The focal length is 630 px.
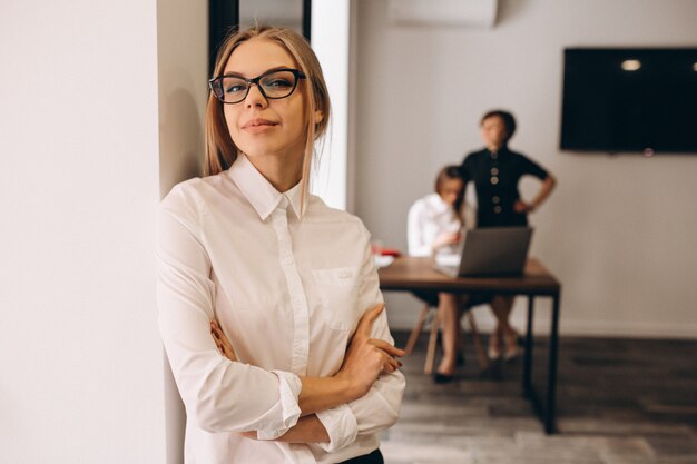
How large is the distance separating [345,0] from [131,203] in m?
3.62

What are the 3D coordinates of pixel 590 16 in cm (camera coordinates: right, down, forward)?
(185, -165, 485)

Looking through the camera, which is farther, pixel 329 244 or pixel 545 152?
pixel 545 152

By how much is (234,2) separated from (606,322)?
4.49 metres

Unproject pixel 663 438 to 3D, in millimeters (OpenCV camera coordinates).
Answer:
(1581, 1041, 3182)

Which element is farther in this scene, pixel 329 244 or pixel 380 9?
pixel 380 9

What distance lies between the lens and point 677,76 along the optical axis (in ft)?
15.8

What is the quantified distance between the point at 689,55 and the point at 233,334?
485cm

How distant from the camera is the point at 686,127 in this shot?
4.88 metres

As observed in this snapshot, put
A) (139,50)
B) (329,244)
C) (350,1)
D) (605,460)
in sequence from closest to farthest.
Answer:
(139,50)
(329,244)
(605,460)
(350,1)

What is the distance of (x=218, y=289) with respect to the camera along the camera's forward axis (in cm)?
111

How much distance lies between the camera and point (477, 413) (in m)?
3.47

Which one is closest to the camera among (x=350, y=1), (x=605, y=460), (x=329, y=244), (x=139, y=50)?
(x=139, y=50)

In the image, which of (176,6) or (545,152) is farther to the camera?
(545,152)

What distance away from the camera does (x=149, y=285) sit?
3.66 ft

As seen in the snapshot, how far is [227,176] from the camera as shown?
123 centimetres

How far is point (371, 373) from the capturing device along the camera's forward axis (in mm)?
1228

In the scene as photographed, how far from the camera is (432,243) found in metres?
4.18

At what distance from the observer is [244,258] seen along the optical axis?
3.75ft

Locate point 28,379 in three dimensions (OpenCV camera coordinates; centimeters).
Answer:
(-56, 26, 111)

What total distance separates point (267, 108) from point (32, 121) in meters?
0.40

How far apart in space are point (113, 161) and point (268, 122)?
28 centimetres

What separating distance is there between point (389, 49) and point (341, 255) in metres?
4.00
